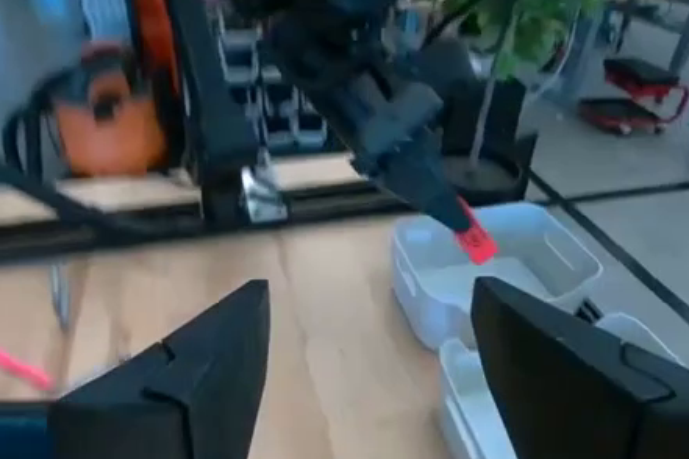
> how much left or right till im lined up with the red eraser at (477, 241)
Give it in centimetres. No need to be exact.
Right by 10 centimetres
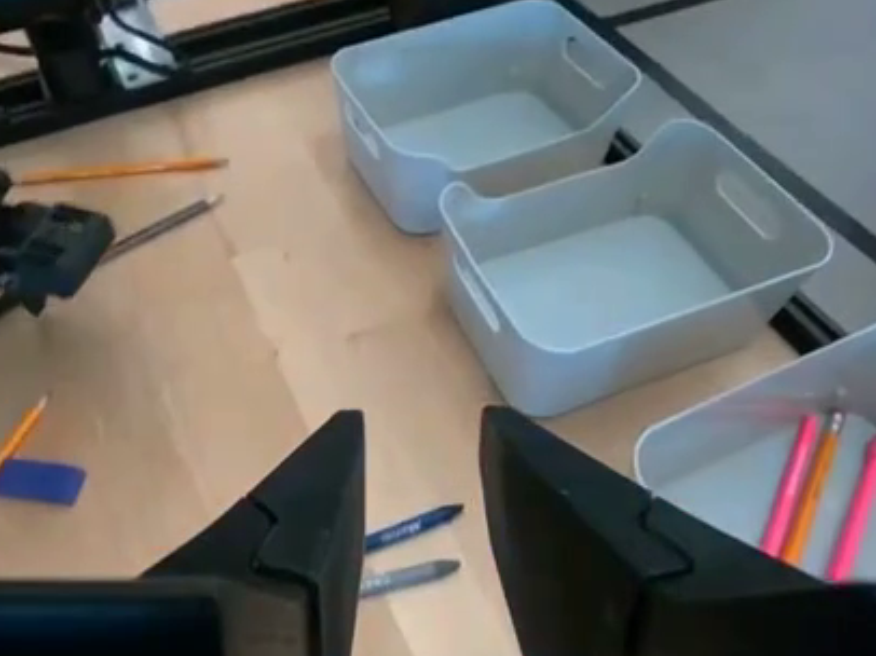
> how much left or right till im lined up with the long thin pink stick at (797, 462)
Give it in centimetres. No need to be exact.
Right by 23 centimetres
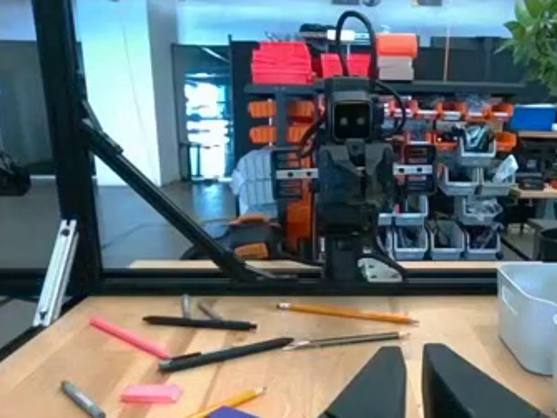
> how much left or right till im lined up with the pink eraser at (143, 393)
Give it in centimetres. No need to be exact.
Left by 21 centimetres
